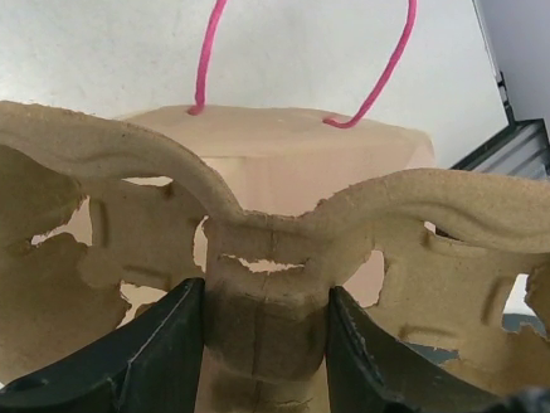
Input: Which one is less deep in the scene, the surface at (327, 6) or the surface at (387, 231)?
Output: surface at (387, 231)
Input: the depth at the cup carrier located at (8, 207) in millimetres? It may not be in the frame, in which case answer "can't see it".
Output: 143
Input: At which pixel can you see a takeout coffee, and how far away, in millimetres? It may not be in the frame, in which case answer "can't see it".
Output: can't see it
